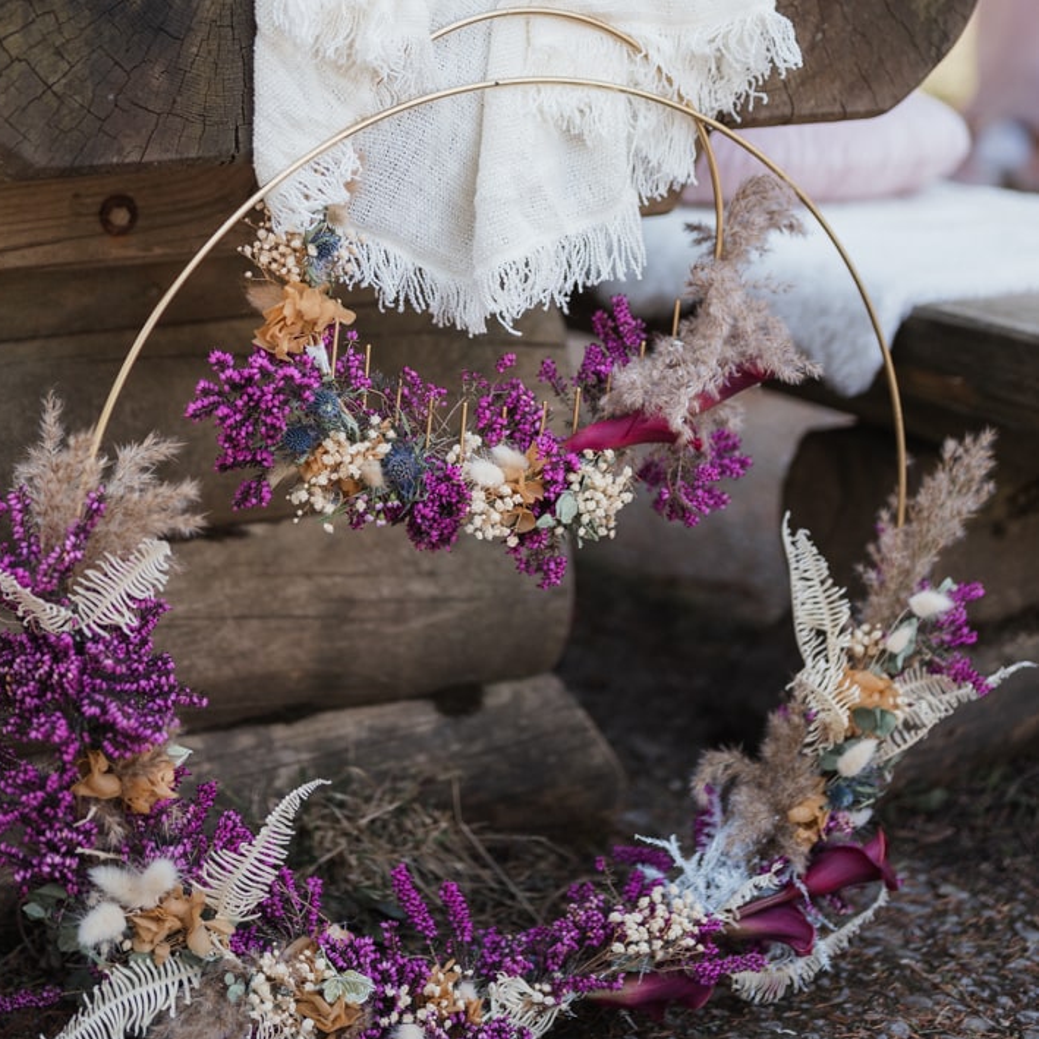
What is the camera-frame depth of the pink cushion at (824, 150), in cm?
272.5
